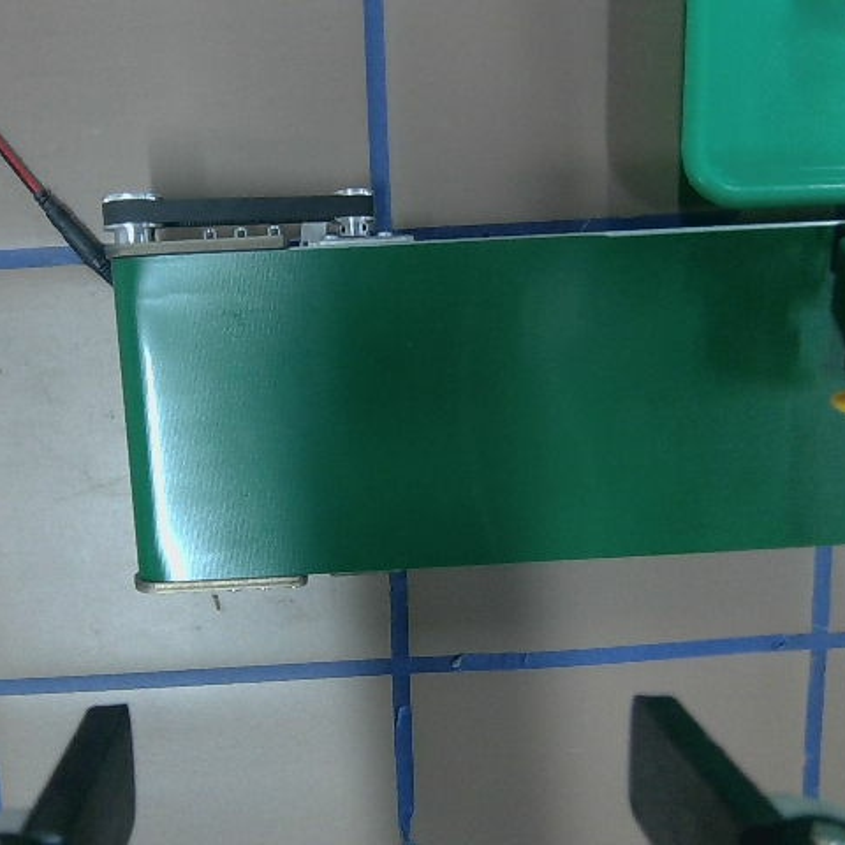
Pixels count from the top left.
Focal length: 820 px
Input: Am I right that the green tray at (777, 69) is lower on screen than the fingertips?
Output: No.
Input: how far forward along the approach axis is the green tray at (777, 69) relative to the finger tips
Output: 28 cm or so.
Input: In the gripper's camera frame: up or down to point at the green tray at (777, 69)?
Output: Up, as the camera sees it.
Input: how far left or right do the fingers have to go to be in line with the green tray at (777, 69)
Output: 22 cm right to line up with the green tray at (777, 69).
